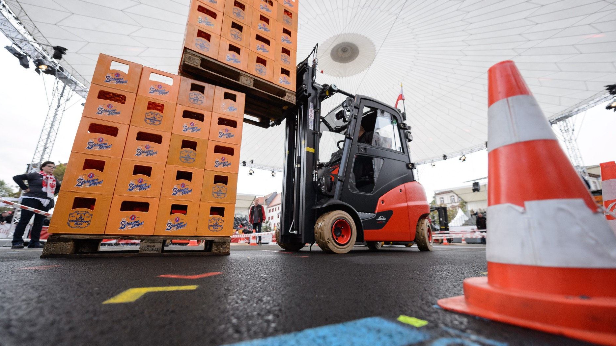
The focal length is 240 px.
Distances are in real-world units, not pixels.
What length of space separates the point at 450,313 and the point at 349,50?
59.3 feet

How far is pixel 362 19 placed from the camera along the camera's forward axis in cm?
1470

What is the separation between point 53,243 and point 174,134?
1.75 meters

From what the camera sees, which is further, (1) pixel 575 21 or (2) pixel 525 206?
(1) pixel 575 21

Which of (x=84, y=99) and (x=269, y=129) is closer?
(x=84, y=99)

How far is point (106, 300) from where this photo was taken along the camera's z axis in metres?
1.03

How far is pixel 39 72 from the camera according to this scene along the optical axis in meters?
12.3

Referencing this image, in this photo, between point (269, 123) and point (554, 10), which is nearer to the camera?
point (269, 123)

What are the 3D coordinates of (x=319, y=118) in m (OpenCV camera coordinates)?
(0.22, -1.07, 4.80)

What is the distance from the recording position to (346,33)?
51.1 ft

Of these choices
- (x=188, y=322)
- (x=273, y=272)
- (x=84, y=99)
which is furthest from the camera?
(x=84, y=99)

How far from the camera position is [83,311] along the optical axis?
0.87 m

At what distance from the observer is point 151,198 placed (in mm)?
3092

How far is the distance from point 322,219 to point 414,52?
17.3 m

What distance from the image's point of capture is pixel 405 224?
4.72 m

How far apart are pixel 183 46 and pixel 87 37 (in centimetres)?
1473

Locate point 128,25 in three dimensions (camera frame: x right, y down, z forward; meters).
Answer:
(-9.54, -7.87, 12.94)

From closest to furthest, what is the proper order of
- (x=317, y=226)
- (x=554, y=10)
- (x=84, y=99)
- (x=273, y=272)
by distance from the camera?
(x=273, y=272) → (x=317, y=226) → (x=554, y=10) → (x=84, y=99)

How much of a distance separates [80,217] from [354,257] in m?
3.42

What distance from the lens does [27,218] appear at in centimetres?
533

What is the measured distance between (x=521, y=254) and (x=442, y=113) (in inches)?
930

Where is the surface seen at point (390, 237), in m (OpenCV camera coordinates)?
(1.53, 1.20, 4.52)

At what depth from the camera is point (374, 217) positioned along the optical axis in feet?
14.6
